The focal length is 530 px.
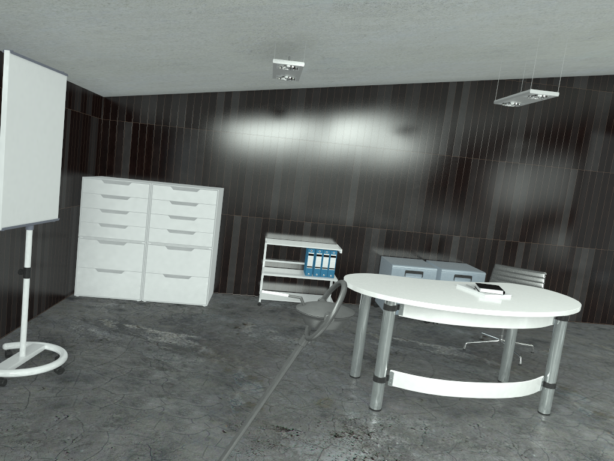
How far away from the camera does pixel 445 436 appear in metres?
3.07

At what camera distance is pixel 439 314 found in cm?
315

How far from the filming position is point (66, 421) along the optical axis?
280cm

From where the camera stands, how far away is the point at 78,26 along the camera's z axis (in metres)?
2.99

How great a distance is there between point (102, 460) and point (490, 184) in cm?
484

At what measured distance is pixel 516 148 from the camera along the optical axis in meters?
5.91

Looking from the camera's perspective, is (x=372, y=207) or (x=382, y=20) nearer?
(x=382, y=20)

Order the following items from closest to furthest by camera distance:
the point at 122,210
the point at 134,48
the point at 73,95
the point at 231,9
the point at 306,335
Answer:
the point at 306,335
the point at 231,9
the point at 134,48
the point at 73,95
the point at 122,210

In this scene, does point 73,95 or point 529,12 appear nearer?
point 529,12

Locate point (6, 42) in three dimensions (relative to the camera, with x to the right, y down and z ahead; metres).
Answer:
(-1.83, -1.15, 3.24)

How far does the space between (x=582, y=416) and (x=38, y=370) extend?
348 centimetres

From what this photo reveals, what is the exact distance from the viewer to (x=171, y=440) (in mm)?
2722

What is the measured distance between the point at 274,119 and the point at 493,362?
3.23m

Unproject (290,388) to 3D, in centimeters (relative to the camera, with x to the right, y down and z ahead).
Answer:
(-11, 104, 351)

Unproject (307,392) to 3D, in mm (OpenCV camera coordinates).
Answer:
(2, 1059, 3486)

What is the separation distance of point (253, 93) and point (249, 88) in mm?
143

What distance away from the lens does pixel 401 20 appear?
3.23 meters

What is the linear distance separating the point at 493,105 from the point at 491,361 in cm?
287

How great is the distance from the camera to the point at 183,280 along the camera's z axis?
17.2 ft

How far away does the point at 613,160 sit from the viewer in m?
6.00

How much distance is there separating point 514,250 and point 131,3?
4891 millimetres

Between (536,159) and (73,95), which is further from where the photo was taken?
(536,159)

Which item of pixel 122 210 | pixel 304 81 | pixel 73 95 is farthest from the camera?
pixel 122 210
